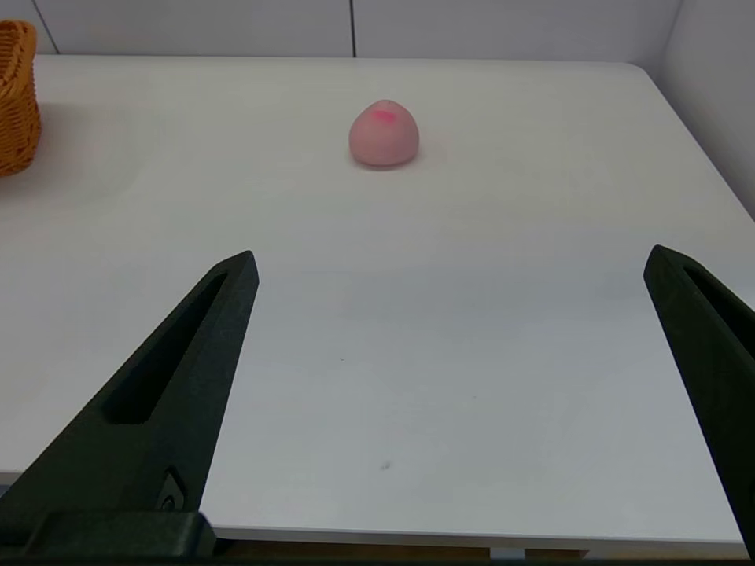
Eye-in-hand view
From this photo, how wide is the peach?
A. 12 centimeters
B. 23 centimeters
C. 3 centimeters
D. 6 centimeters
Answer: D.
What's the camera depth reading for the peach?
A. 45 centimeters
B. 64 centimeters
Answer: A.
